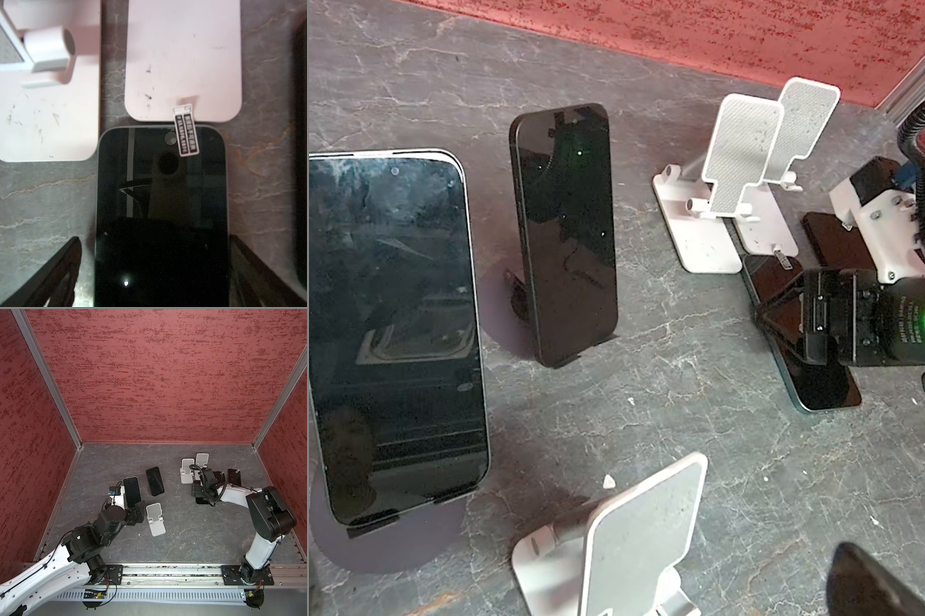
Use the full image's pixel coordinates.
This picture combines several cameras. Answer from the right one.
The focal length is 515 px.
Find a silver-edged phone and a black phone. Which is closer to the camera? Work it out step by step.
Silver-edged phone: at (385, 337), depth ~ 21.3 cm
Black phone: at (564, 234), depth ~ 31.1 cm
Compare the depths: 21.3 < 31.1
Closer to the camera: silver-edged phone
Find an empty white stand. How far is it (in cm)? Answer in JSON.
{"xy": [630, 589], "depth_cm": 23.3}
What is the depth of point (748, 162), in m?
0.45
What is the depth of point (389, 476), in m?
0.22
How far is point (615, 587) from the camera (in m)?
0.22
